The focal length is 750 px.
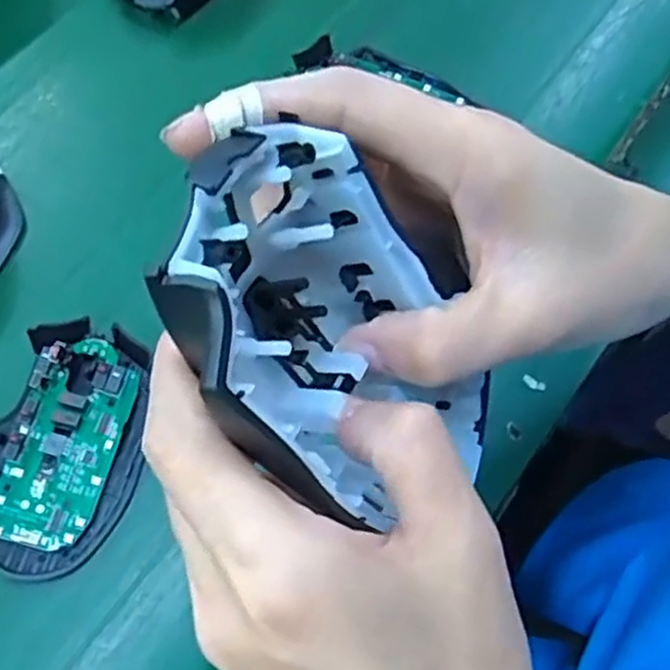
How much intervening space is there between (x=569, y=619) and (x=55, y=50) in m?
0.42

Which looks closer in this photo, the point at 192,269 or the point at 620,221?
the point at 192,269

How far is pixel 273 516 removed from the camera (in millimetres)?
153

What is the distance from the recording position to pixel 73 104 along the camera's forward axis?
41.0 centimetres

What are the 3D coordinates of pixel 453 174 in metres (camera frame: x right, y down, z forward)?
(0.028, -0.038, 0.188)

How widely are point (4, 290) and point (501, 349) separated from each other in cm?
27.2

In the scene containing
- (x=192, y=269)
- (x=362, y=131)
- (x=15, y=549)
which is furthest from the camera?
(x=15, y=549)

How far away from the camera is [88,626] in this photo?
0.29 m

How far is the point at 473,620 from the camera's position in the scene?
6.31 inches

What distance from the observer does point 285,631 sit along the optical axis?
148mm

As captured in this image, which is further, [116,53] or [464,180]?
[116,53]

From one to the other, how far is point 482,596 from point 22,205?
320 mm

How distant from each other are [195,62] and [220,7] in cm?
4.0

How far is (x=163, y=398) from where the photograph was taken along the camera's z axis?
0.16 metres

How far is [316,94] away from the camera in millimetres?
181

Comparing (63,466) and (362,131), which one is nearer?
(362,131)

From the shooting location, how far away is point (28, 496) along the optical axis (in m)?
0.31

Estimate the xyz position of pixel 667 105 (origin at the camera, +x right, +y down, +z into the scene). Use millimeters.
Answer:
(180, -123, 437)

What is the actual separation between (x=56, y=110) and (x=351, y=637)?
35.4 centimetres

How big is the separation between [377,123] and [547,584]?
1.042 feet

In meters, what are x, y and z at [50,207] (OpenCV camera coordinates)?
(-0.148, -0.066, 0.387)

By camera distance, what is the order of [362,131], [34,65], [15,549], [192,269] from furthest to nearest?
[34,65] > [15,549] > [362,131] > [192,269]

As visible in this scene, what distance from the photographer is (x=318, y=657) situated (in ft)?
0.49
